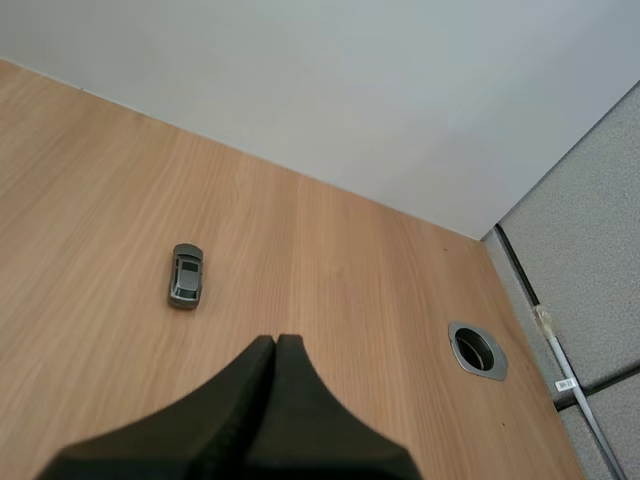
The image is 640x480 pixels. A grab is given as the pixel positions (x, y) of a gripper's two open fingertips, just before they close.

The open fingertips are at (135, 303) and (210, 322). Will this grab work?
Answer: No

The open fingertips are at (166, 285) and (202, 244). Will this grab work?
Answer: No

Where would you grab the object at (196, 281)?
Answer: [[157, 273], [210, 280]]

